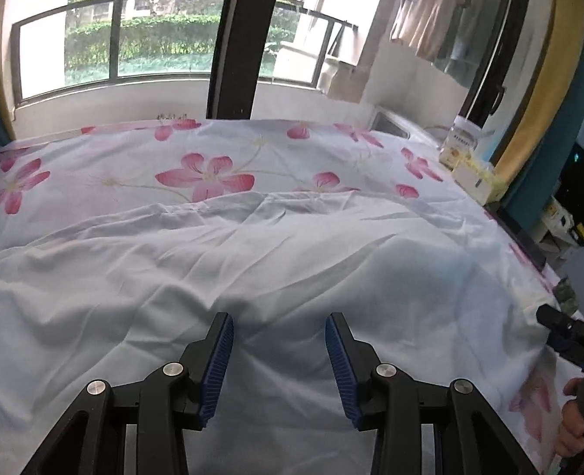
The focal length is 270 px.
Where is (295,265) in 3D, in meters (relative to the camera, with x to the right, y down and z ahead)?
(0.002, 0.015, 0.141)

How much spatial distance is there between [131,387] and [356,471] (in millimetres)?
96

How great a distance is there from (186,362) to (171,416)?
26 millimetres

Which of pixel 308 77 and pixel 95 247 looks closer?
pixel 95 247

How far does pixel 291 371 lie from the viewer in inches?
4.18

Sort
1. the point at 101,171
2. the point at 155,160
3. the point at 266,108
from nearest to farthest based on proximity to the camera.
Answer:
the point at 101,171
the point at 155,160
the point at 266,108

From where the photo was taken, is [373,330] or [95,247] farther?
[95,247]

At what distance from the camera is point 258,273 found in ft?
0.44

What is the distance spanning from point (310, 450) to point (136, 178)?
0.892 feet

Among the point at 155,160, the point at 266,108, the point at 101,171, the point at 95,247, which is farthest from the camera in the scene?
the point at 266,108

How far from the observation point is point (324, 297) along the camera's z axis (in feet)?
0.42

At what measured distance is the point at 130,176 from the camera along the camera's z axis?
0.781 ft

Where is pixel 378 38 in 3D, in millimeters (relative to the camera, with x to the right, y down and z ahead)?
(669, -1508, 1546)

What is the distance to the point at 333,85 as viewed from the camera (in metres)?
1.77

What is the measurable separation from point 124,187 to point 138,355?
7.42 inches

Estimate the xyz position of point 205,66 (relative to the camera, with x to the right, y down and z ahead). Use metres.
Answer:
(-0.560, -1.153, 1.465)

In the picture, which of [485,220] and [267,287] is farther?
[485,220]

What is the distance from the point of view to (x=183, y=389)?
6.9 cm

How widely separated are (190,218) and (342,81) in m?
2.00

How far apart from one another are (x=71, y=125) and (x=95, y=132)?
60.44 inches

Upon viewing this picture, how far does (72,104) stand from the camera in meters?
1.09

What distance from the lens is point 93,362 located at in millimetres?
91

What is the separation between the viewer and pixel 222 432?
85mm
